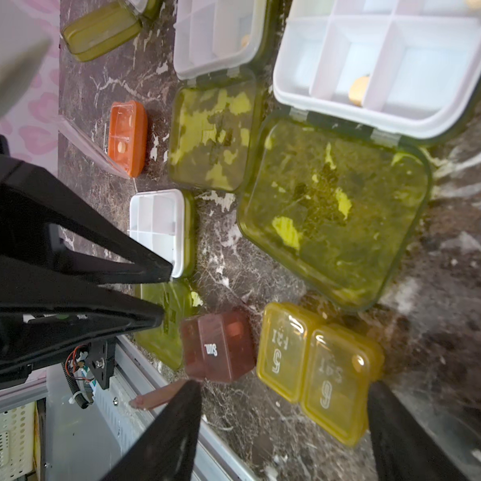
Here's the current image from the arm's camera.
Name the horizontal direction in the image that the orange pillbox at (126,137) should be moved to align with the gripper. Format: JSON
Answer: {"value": "right"}
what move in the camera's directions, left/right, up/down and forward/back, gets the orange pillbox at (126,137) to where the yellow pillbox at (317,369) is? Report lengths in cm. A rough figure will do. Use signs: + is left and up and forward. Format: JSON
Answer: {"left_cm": -17, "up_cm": -15, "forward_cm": -15}
